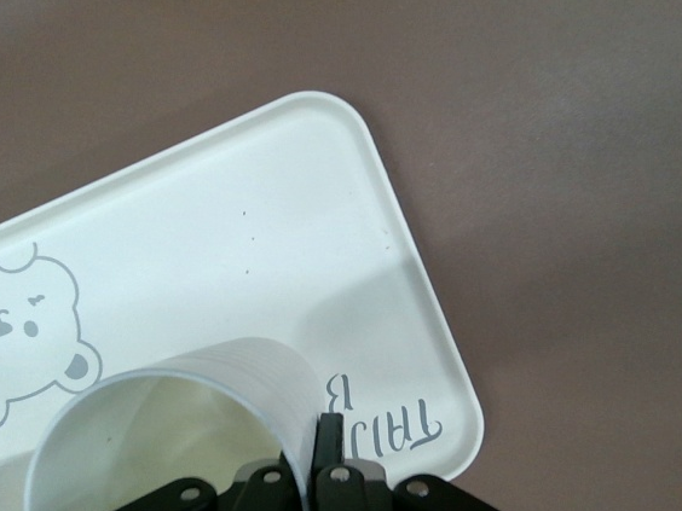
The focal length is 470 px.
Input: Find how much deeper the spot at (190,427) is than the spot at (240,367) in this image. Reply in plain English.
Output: Approximately 3.8 cm.
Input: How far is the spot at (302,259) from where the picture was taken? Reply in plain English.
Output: The camera is 25.6 cm from the spot at (302,259).
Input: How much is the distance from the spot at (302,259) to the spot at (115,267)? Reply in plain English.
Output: It's about 10.6 cm.
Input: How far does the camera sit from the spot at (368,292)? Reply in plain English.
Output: 25.5 cm, roughly.
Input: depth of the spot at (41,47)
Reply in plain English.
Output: 26.3 cm.
